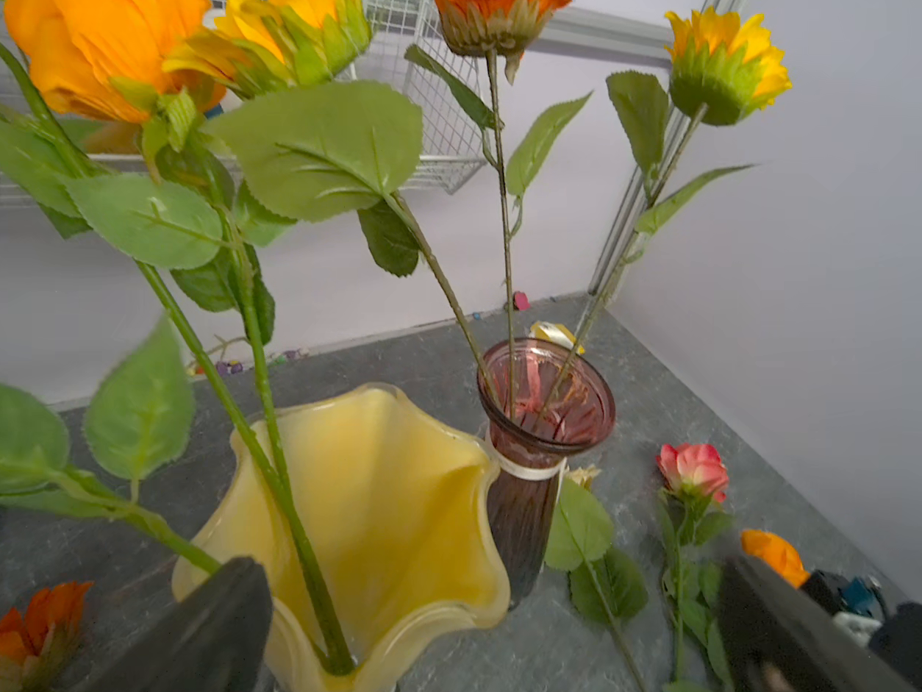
Q1. Quick question, how long is the leaf at (324, 144) (cm)? Reply in plain English.
A1. The longest measurement of the leaf at (324, 144) is around 8.0 cm.

Q2. Of the orange flower at (98, 18) and the yellow vase at (392, 478), which has the smaller depth? Reply in plain English.
A2. Of the orange flower at (98, 18) and the yellow vase at (392, 478), nearest the camera position is the orange flower.

Q3. Straight-line distance, the orange flower at (98, 18) to the leaf at (324, 144) (cm)? Reply in plain English.
A3. The orange flower at (98, 18) and the leaf at (324, 144) sit about 9.0 cm from each other.

